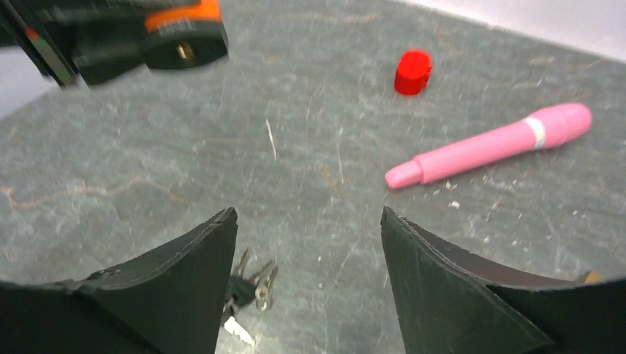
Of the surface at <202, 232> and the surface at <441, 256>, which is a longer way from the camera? the surface at <202, 232>
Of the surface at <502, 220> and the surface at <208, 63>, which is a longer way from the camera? the surface at <502, 220>
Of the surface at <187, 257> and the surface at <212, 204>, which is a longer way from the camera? the surface at <212, 204>
